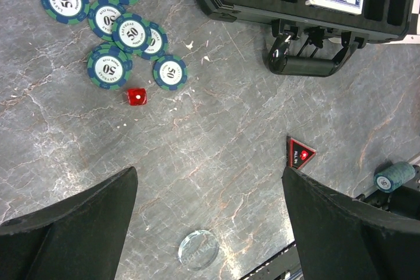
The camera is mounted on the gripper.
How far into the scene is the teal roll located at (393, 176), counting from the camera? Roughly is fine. 19 inches
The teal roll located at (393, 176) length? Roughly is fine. 3 inches
